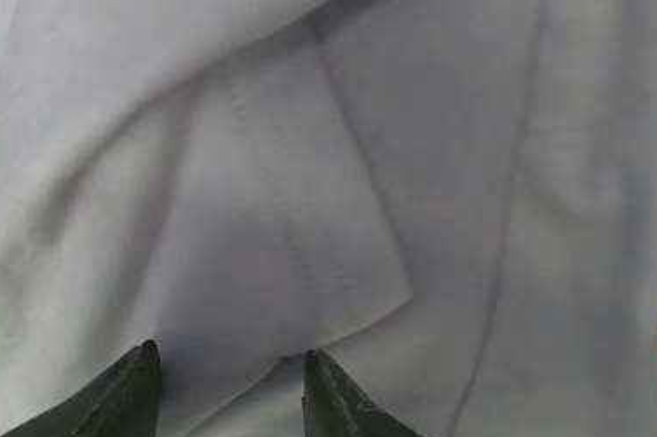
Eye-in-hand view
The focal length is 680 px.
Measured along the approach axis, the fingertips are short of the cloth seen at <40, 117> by 4.2 cm.
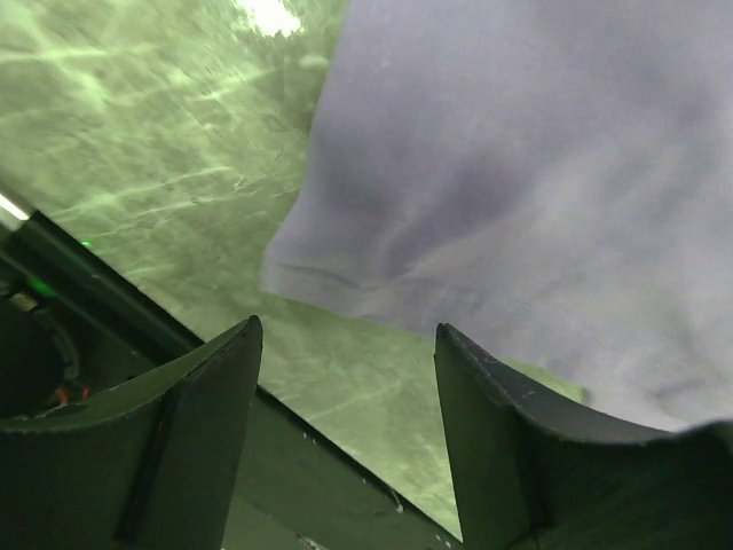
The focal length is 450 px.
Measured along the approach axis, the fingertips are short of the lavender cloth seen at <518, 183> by 3.1 cm.
